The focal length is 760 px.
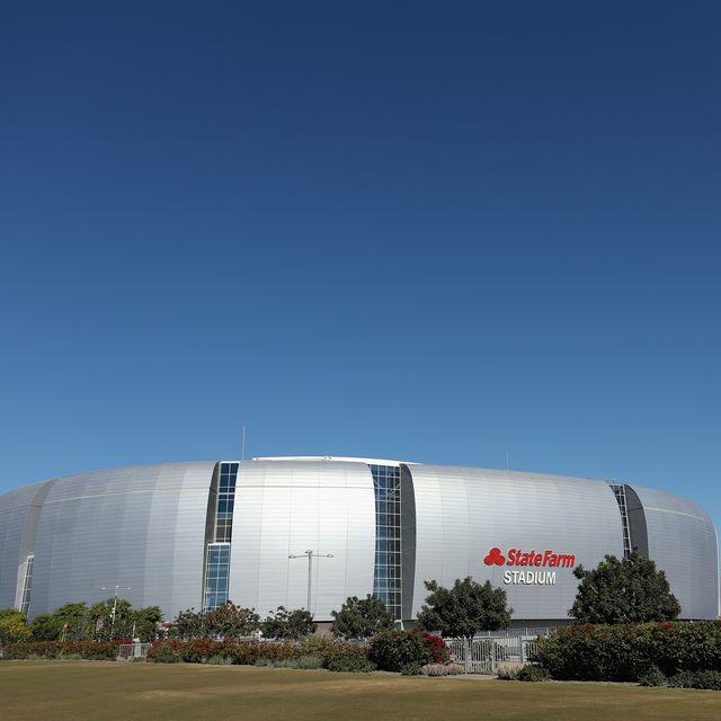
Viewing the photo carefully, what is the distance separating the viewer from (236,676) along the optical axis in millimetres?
34625

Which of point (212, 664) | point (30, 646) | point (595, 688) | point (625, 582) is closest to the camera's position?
point (595, 688)

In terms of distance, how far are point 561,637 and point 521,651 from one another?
18.6 ft

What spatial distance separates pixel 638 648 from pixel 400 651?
11.8 meters

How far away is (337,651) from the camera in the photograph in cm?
3972

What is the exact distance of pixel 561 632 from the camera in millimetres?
30484

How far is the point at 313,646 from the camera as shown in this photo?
47375mm

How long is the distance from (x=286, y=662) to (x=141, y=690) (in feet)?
53.5

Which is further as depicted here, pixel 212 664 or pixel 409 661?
pixel 212 664

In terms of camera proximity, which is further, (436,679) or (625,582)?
(625,582)

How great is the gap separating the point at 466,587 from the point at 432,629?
4.66 metres

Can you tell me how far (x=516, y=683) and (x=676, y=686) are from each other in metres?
5.84

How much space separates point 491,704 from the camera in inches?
819

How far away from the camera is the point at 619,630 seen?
92.0ft

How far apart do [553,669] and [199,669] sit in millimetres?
19647

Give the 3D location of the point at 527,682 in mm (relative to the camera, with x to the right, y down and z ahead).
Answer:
(6396, 12296, 28984)

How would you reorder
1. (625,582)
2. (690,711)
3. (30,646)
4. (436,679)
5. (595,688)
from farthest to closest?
(30,646)
(625,582)
(436,679)
(595,688)
(690,711)

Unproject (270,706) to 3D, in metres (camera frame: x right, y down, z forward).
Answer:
(-2.53, 9.80, 21.44)

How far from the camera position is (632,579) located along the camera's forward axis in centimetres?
5659

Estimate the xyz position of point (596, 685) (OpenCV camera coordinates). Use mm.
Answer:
(8167, 11247, 26234)

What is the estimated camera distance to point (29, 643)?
71562 millimetres

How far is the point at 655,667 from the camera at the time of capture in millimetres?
26375

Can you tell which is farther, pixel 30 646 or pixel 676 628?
pixel 30 646
